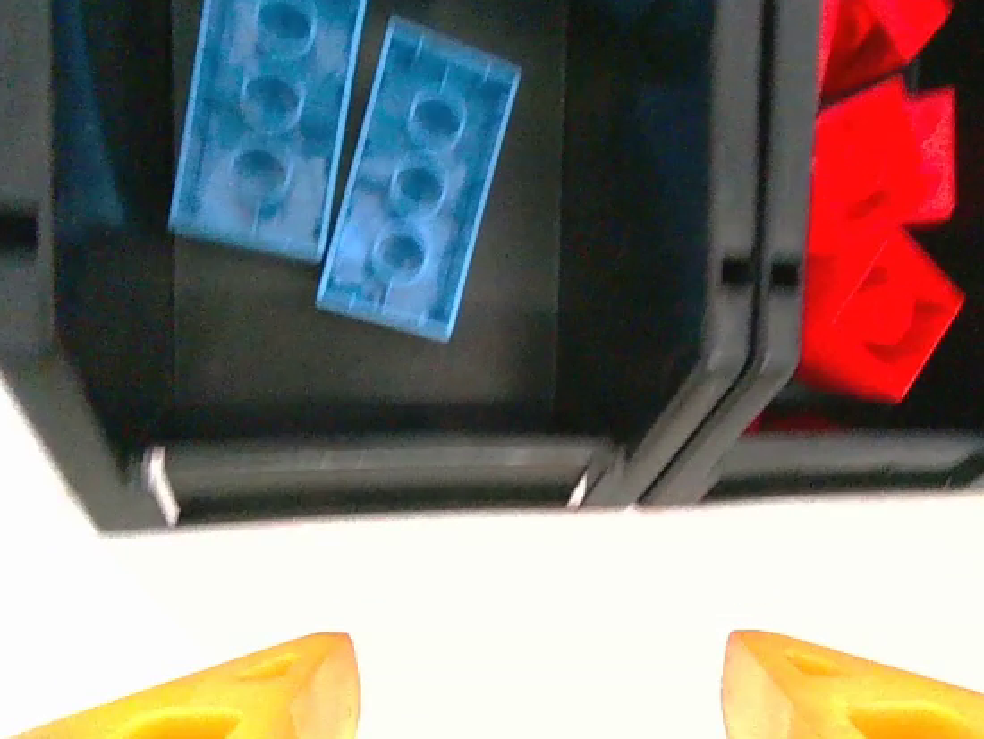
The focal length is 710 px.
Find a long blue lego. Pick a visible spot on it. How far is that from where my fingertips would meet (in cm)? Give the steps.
Where the fingertips would meet: pixel (539, 670), depth ≈ 9.3 cm
Long blue lego: pixel (254, 186), depth ≈ 14.8 cm
Forward = object depth - fingertip depth = 14.8 - 9.3 = 5.5 cm
Right of the fingertips ≈ -6.0 cm
Down from the fingertips ≈ -8.1 cm
Straight-line distance = √(forward² + right² + down²) = √(5.5² + (-6.0)² + (-8.1)²) = 11.5 cm
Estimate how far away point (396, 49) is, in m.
0.157
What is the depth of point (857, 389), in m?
0.193
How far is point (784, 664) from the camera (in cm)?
7.7
